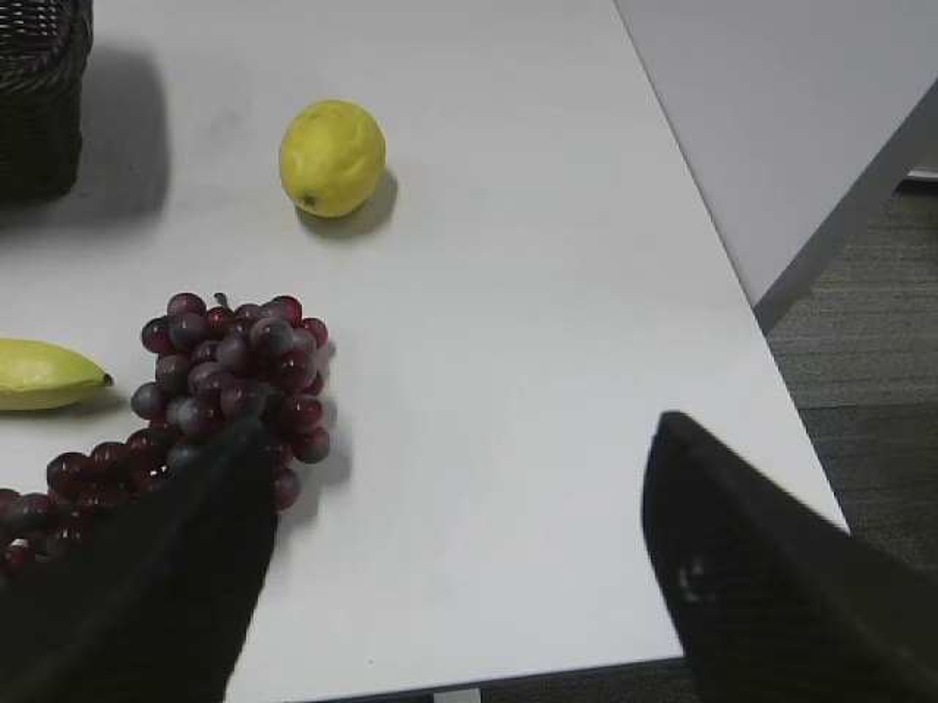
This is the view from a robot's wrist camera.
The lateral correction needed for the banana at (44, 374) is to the left.
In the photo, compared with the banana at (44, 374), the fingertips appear lower.
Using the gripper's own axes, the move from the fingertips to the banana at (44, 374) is 7.4 inches left, 3.3 inches down and 7.7 inches forward.
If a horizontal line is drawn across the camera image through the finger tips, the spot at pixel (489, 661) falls below it.
